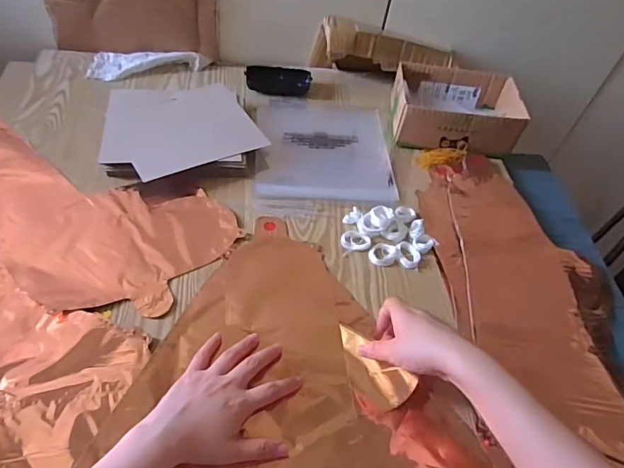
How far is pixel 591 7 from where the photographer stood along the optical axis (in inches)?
35.22

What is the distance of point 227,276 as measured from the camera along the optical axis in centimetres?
53.5

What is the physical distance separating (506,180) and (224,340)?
0.487 meters

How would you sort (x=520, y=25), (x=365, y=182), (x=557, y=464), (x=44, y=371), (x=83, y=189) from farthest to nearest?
(x=520, y=25) > (x=365, y=182) > (x=83, y=189) > (x=44, y=371) > (x=557, y=464)

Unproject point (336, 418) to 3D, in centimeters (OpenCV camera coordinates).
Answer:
(2.4, 18.3, 44.1)

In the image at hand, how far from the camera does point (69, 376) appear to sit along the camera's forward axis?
0.424 m

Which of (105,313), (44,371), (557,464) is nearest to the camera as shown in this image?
(557,464)

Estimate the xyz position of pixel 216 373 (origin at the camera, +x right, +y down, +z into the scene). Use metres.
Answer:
(-0.095, 0.138, 0.432)

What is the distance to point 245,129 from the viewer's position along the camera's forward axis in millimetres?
676

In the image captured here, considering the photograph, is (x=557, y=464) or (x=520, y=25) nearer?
(x=557, y=464)

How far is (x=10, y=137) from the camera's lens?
0.655 meters

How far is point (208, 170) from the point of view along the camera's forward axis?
639mm

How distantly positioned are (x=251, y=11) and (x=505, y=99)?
0.448 metres

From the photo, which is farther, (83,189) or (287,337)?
(83,189)

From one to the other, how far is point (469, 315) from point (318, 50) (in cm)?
56.5

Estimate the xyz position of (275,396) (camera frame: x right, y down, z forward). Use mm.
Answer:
(-36, 159, 431)

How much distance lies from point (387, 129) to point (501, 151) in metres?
0.181

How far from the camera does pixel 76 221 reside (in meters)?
0.560

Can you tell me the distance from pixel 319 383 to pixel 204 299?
0.533 feet

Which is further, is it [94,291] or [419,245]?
[419,245]

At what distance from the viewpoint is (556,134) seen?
1036 millimetres

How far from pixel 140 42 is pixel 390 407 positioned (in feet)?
2.427

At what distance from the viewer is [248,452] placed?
39.4 centimetres
